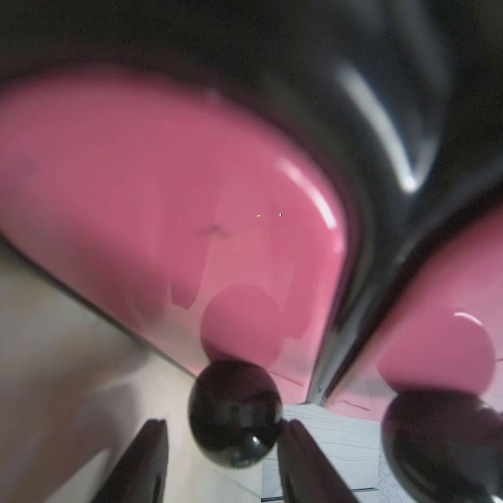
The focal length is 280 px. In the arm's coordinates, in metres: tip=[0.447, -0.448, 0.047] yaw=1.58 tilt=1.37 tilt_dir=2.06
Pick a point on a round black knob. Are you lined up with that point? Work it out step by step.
Round black knob: at (235, 418)
Spot straight below the gripper: (212, 422)
Error right in the image ≈ -0.014 m, ignoring height (the point only appears right of the landing spot because of the viewpoint)
Error up in the image ≈ 0.009 m
Image right, in the arm's axes = (cos(yaw), sin(yaw)) = (cos(1.58), sin(1.58)) = (-0.009, 1.000)
Image up, in the arm's axes = (-sin(yaw), cos(yaw)) = (-1.000, -0.009)
Move = error right × image right + error up × image up = -0.014 × (-0.009, 1.000) + 0.009 × (-1.000, -0.009) = (-0.009, -0.014) m
New position = tip + move = (0.447, -0.448) + (-0.009, -0.014) = (0.438, -0.462) m
Length of the move = √((-0.009)² + (-0.014)²) = 0.017 m
Lined up (within 0.02 m)? 0.017 < 0.02, so yes
